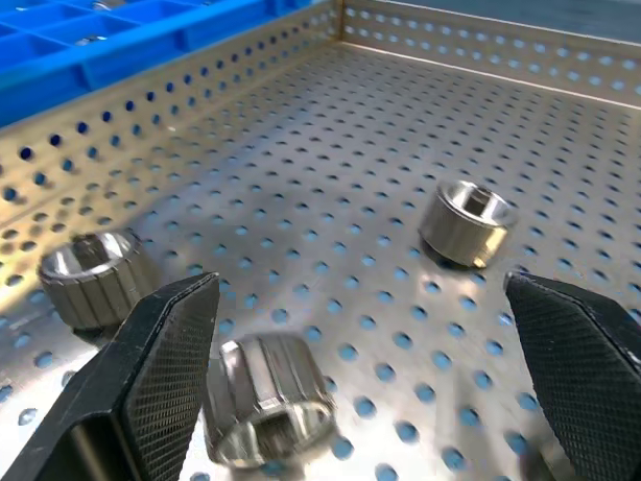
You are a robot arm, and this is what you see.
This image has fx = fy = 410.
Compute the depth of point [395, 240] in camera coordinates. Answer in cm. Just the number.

20.4

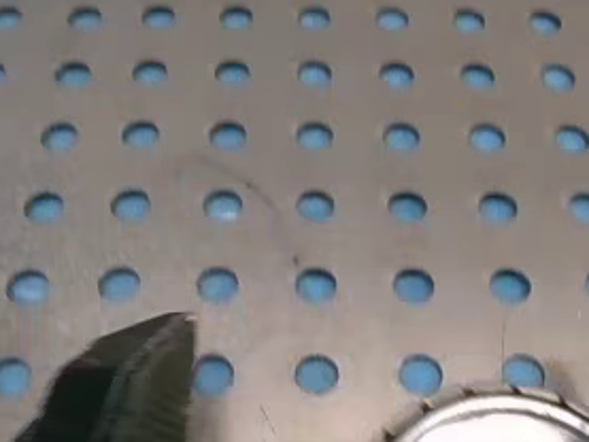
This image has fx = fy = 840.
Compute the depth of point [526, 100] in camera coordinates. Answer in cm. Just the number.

16.8

